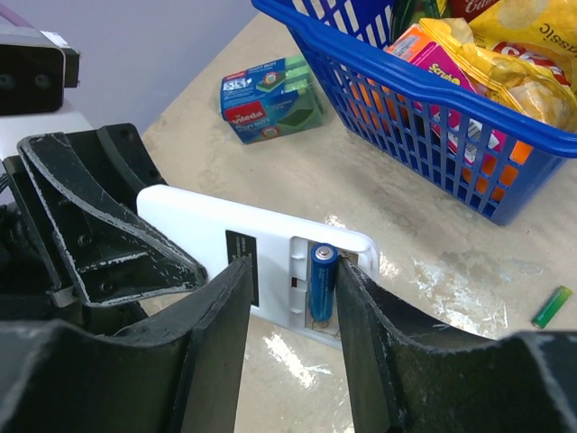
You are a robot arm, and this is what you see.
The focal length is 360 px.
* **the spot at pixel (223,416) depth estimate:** 9.5 cm
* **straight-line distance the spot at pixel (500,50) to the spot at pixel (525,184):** 20.0 cm
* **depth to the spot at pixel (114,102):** 57.8 cm
